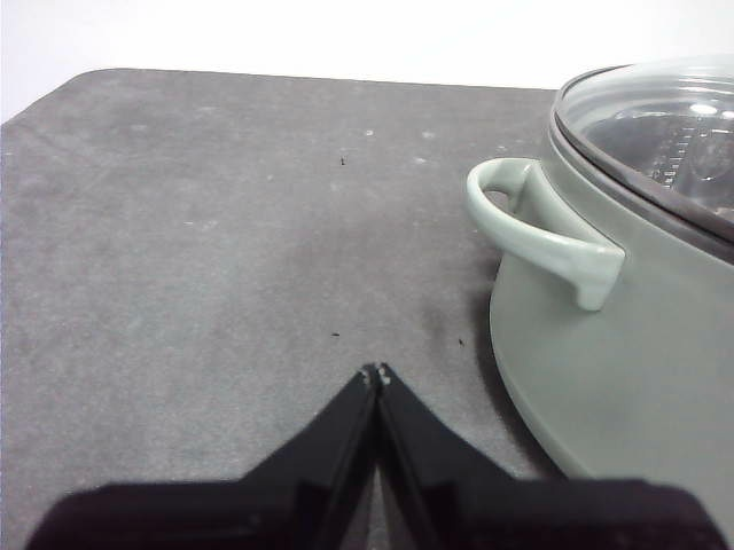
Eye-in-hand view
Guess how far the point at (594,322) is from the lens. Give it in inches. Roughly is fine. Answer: It's roughly 7 in from the lens.
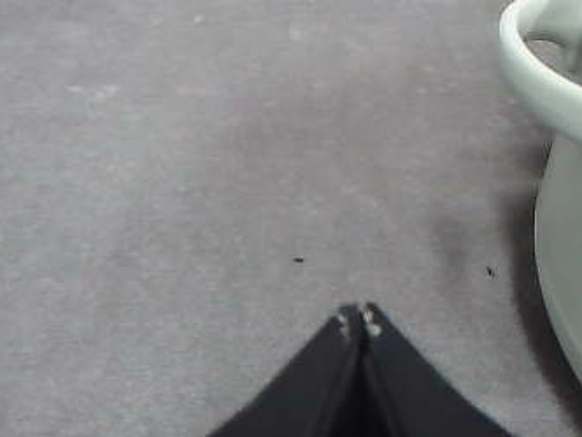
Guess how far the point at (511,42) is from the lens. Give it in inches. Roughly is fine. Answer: It's roughly 7 in from the lens.
